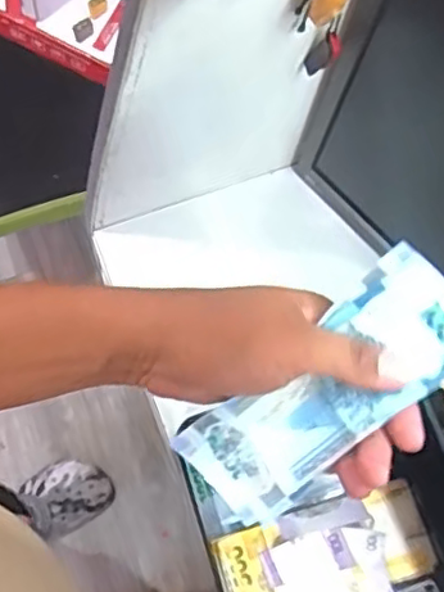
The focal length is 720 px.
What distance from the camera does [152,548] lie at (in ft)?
4.244

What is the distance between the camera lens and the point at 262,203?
0.691 metres

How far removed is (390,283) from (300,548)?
0.897 feet

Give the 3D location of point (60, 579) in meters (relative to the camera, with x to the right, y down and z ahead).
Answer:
(-0.081, 0.142, 0.369)

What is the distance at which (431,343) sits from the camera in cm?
37.2

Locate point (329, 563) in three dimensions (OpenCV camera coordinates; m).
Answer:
(0.078, 0.195, 0.548)

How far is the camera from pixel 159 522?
1.305 meters

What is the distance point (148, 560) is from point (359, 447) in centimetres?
101.1

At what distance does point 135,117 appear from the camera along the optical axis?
0.489 m

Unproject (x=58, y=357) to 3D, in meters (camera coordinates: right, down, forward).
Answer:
(-0.080, 0.030, 0.352)

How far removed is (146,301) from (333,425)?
0.385ft

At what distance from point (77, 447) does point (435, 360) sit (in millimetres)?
1036

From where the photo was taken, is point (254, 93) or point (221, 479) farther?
point (254, 93)

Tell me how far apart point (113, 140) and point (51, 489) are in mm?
895

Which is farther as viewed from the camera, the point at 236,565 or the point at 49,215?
the point at 49,215

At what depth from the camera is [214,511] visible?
1.896 feet

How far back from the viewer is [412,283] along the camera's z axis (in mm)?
360

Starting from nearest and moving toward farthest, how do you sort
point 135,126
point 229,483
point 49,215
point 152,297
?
point 152,297 < point 229,483 < point 135,126 < point 49,215

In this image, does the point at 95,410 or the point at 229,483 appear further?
the point at 95,410

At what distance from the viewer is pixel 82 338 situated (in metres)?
0.351

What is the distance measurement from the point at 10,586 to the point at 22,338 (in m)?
0.109

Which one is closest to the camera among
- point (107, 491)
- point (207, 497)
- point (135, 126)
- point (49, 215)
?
point (135, 126)

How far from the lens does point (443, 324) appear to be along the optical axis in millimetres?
370
